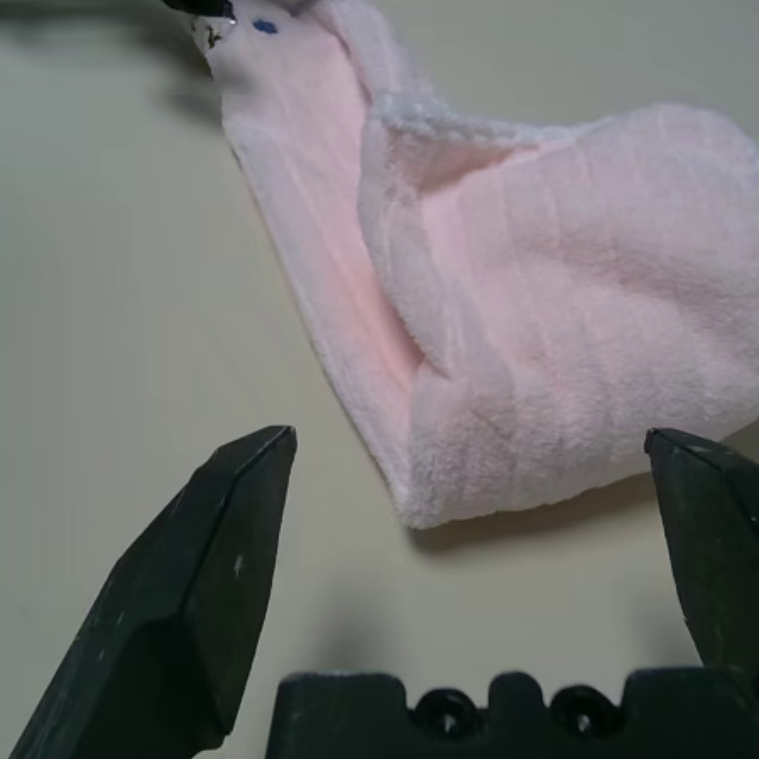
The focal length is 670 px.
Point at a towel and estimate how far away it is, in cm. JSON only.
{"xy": [526, 294], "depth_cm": 17.9}
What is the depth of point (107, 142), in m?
0.282
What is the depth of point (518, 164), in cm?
20.5
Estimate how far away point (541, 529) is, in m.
0.175
